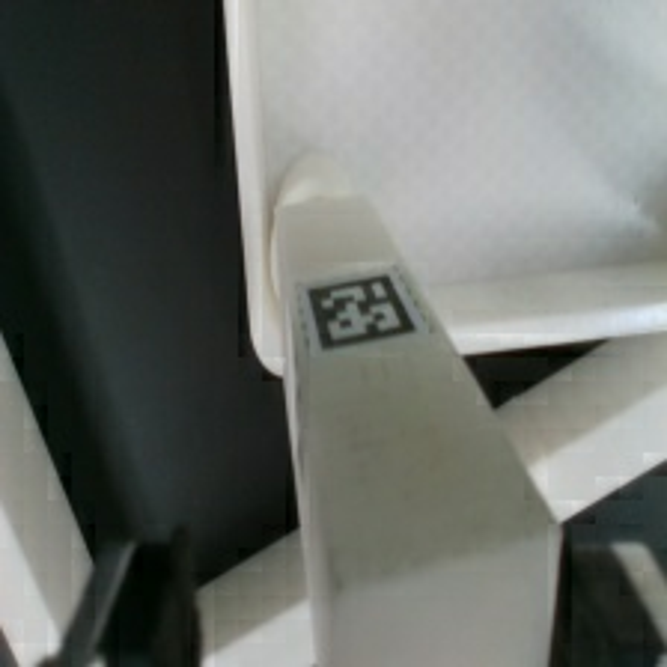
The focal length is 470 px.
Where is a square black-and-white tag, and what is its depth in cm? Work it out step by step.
Position in the image: (367, 308)
Edges: (308, 319), (411, 300)
Apparent span = √((411 - 308)² + (319 - 300)²) = 105 px
Real span ≈ 2.3 cm
Depth = focal length × real span / apparent span = 470 × 2.3 / 105 = 10.3 cm
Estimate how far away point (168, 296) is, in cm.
19.7
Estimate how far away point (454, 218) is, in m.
0.194
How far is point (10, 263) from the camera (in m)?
0.190
